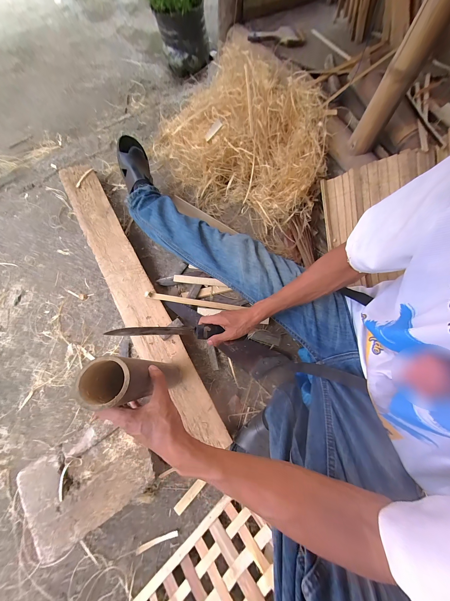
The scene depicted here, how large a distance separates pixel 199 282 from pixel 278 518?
0.58 metres

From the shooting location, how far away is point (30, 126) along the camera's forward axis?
1014mm

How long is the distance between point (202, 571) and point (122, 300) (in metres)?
0.71

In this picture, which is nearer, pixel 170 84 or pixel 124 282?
pixel 124 282

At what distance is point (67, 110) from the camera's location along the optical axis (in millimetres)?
1033

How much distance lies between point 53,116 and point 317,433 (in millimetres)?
1623

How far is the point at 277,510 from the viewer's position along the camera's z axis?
24.3 centimetres

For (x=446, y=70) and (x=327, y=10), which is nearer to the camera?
(x=446, y=70)

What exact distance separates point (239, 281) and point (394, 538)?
470 mm

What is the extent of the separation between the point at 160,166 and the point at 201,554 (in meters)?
1.21

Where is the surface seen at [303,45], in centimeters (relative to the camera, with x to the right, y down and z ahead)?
(29.1, -94.3, 78.8)

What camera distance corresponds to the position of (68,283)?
0.74 metres

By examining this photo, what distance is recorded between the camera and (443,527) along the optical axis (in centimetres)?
17.6

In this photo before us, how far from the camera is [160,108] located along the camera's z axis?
934 millimetres

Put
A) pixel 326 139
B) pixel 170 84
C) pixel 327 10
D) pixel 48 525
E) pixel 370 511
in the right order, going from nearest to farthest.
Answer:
pixel 370 511, pixel 48 525, pixel 326 139, pixel 327 10, pixel 170 84

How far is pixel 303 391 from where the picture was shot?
517 millimetres

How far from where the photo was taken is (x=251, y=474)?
269 millimetres

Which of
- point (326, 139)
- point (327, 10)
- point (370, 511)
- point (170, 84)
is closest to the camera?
point (370, 511)

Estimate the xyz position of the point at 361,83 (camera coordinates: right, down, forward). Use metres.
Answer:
(0.437, -0.692, 0.678)

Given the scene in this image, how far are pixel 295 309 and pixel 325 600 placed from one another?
397 millimetres

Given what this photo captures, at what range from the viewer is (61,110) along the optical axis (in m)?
1.03

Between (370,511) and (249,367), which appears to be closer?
(370,511)

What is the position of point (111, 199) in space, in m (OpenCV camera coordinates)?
(-0.447, -0.397, 0.839)
